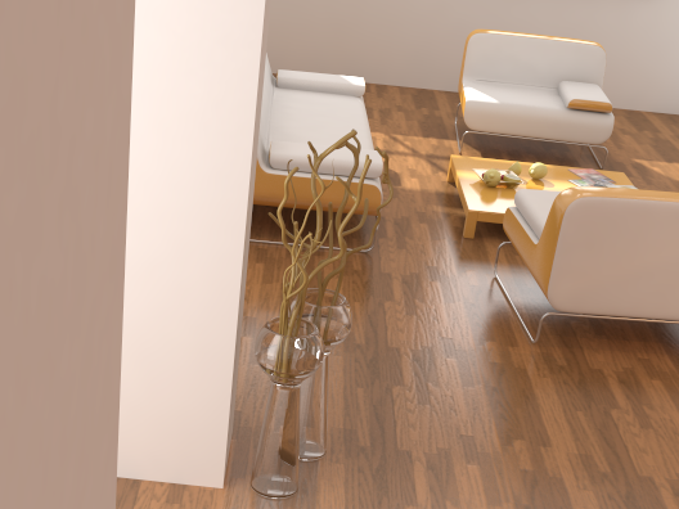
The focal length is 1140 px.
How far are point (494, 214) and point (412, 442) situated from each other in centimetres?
220

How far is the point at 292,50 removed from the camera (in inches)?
351

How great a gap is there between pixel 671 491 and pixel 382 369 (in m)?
1.14

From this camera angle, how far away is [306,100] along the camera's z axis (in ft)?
21.8

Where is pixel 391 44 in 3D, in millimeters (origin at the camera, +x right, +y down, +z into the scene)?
(389, -1593, 8905)

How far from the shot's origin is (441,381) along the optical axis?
428cm

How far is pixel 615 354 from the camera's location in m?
4.70

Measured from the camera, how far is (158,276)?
3.17m

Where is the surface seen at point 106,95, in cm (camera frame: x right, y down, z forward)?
(-15, -10, 75)

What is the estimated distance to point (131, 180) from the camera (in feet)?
10.1

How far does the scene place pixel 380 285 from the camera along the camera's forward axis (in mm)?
5100

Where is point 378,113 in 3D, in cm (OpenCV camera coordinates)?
(27, -98, 811)

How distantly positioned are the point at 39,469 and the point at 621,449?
3550 millimetres

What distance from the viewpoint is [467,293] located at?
513 cm

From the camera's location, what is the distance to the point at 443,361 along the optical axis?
14.6 ft

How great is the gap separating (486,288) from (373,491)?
190 centimetres

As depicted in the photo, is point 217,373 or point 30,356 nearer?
point 30,356

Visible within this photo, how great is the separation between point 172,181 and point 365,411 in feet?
4.25

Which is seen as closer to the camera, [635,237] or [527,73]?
[635,237]

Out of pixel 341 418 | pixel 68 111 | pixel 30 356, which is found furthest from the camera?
pixel 341 418

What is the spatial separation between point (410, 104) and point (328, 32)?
0.94m

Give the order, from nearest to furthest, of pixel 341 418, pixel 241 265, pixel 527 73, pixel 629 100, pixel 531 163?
pixel 241 265
pixel 341 418
pixel 531 163
pixel 527 73
pixel 629 100

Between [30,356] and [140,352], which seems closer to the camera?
[30,356]
